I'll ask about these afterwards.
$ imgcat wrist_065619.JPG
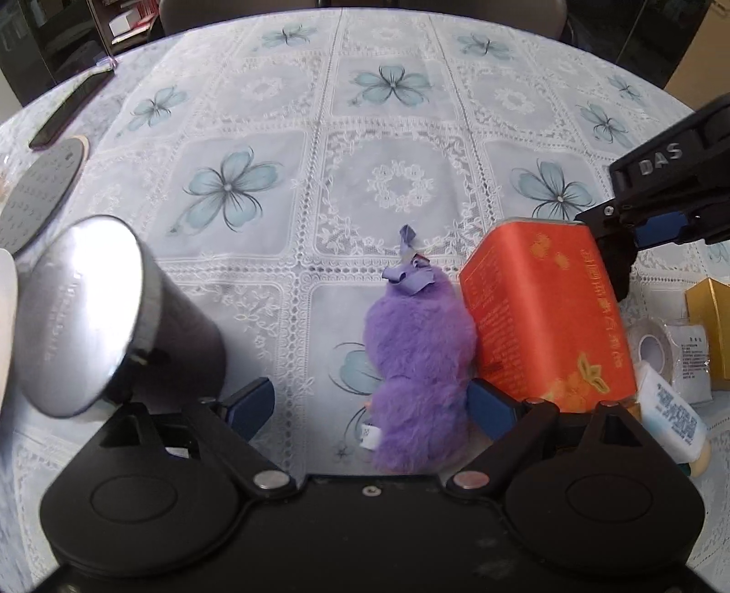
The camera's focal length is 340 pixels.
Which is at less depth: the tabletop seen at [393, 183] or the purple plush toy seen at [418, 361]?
the purple plush toy
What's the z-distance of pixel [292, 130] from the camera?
0.246 meters
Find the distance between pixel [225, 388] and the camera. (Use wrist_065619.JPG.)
0.172 meters
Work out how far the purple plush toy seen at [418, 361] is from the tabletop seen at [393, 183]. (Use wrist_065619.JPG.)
0.138 meters
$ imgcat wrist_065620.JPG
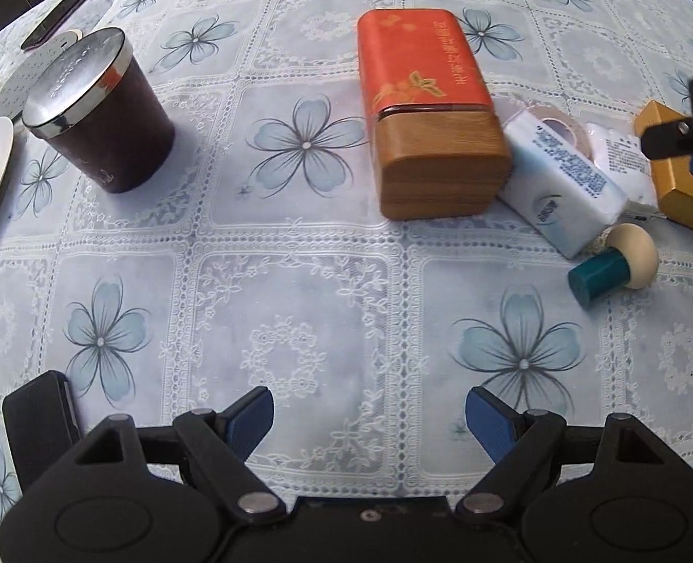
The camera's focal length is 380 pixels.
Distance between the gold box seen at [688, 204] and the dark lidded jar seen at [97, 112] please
0.378 meters
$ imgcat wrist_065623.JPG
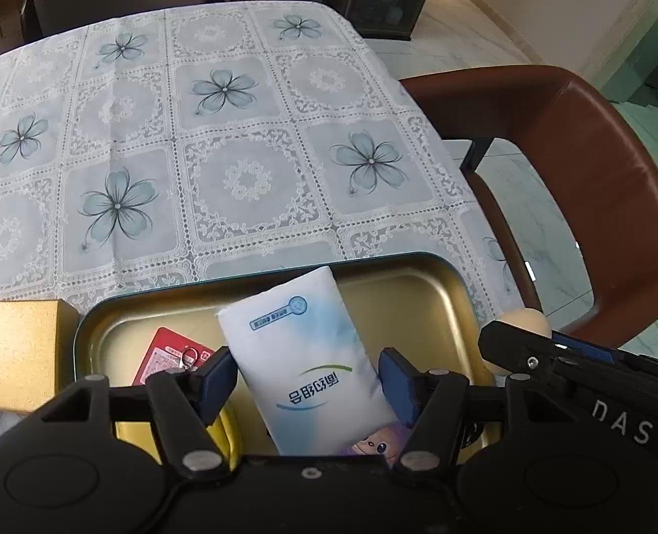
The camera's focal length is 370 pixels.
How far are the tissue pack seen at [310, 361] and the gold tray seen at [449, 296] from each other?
0.214 meters
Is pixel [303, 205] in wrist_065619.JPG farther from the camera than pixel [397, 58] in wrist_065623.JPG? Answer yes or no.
no
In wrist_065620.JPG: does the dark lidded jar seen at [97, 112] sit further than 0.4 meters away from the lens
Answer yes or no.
no
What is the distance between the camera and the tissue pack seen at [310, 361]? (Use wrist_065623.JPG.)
0.135 meters
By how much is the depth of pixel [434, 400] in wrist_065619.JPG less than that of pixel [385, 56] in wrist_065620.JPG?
0.036 meters
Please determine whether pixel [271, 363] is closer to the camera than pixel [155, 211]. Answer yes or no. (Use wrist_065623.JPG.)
yes
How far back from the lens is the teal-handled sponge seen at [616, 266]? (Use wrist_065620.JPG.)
0.175 meters
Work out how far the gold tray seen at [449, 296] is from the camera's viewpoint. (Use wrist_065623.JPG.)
0.316 meters
